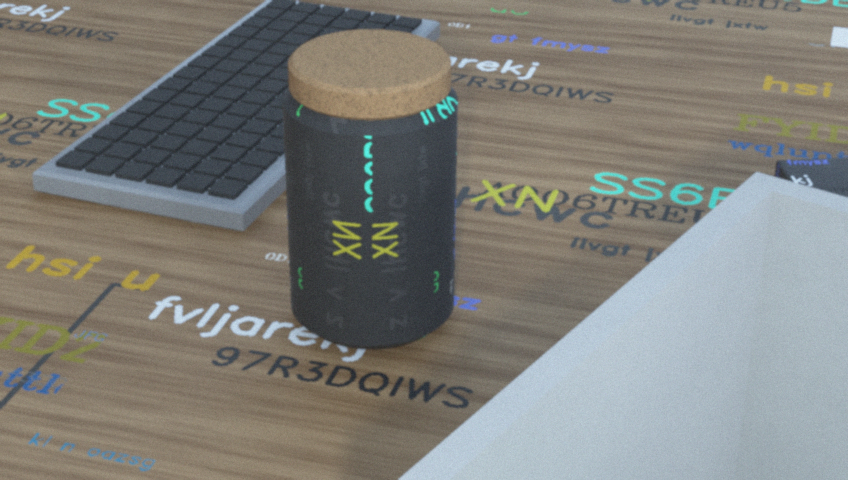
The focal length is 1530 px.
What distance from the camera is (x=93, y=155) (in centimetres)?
86.0

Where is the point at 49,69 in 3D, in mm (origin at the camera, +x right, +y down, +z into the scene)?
(-247, -112, 1012)

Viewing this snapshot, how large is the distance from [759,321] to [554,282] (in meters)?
0.264

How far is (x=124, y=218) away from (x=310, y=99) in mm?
207

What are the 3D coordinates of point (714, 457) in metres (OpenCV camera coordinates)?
(0.099, 0.074, 0.522)

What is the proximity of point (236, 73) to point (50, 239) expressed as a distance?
0.673 ft

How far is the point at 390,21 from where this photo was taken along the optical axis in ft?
3.436

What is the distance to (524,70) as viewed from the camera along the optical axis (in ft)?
3.333

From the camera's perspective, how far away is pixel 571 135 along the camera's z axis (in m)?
0.928

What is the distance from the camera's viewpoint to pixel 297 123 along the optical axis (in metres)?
0.673

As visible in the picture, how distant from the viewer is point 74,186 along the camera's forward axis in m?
0.844

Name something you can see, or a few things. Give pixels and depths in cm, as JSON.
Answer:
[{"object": "jar", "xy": [371, 187], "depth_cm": 67.1}]

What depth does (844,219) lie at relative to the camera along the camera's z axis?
48.1 cm

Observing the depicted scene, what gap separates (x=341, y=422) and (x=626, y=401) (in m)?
0.250

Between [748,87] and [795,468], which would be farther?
[748,87]

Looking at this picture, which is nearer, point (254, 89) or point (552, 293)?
point (552, 293)

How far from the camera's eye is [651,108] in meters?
0.963

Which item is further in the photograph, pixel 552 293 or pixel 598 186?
pixel 598 186
